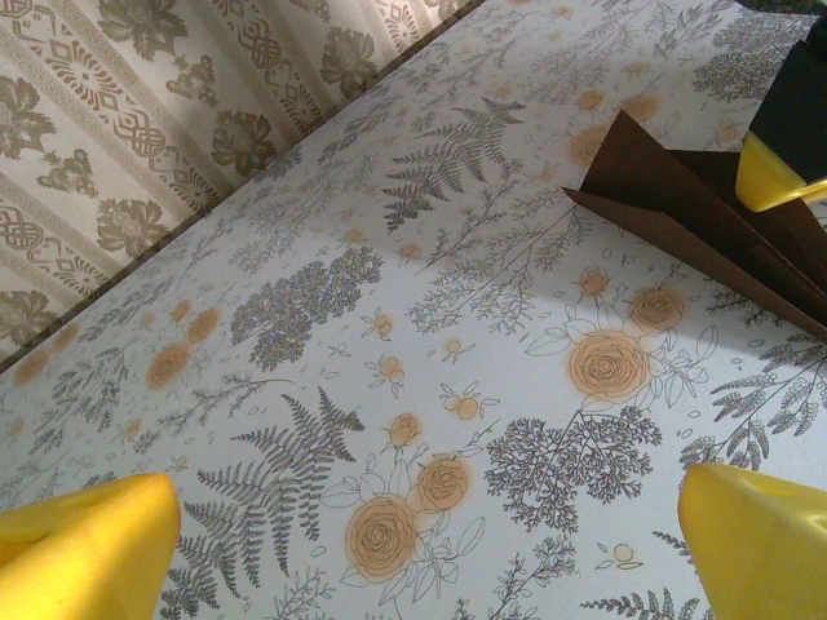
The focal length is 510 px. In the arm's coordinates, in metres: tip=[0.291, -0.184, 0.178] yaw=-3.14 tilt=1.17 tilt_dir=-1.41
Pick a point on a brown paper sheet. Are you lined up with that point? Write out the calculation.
Brown paper sheet: at (673, 199)
Where the gripper would land if it went straight down: (566, 616)
Offset right in the picture ≈ 0.096 m
Offset up in the picture ≈ 0.178 m
Picture right, in the arm's axes = (cos(yaw), sin(yaw)) = (cos(-3.14), sin(-3.14)) = (-1.000, -0.002)
Picture up, in the arm's axes = (-sin(yaw), cos(yaw)) = (0.002, -1.000)
Move = offset right × picture right + offset up × picture up = 0.096 × (-1.000, -0.002) + 0.178 × (0.002, -1.000) = (-0.096, -0.178) m
New position = tip + move = (0.291, -0.184) + (-0.096, -0.178) = (0.195, -0.362) m
Length of the move = √((-0.096)² + (-0.178)²) = 0.202 m
Lined up (within 0.02 m)? 0.202 ≥ 0.02, so no
